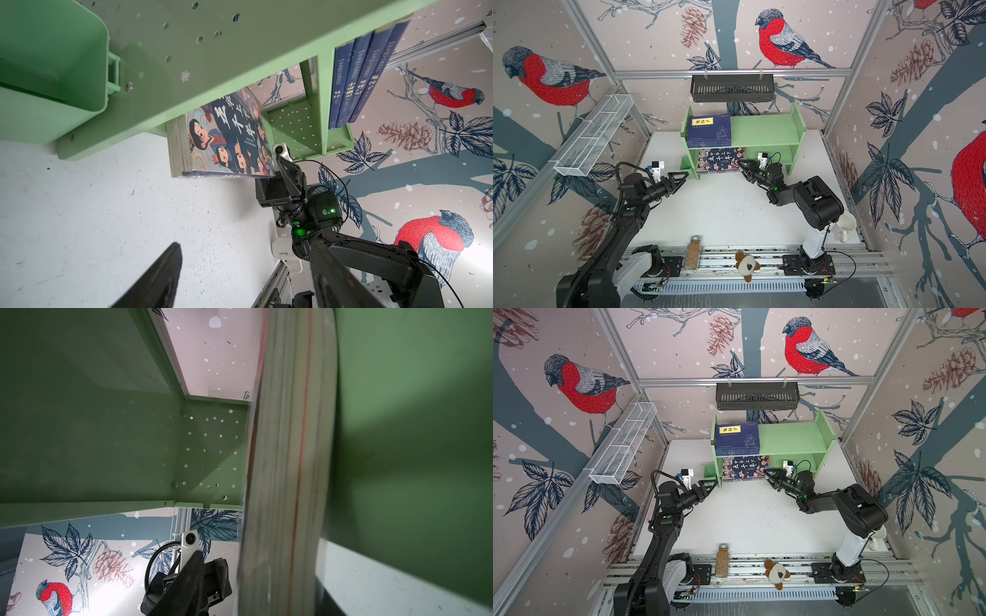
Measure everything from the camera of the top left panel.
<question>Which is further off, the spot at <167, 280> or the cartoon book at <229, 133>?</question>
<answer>The cartoon book at <229, 133>.</answer>
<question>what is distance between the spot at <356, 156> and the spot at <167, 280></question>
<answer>Around 860mm.</answer>
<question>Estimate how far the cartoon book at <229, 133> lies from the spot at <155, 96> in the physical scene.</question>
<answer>Around 107mm.</answer>
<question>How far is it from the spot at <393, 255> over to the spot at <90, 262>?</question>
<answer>Around 525mm.</answer>
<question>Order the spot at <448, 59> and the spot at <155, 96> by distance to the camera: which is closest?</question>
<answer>The spot at <155, 96>.</answer>
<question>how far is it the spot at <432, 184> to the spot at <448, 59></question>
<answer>Around 476mm.</answer>
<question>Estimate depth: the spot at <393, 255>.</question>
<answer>Around 370mm.</answer>
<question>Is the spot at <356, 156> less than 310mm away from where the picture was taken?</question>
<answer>No.</answer>
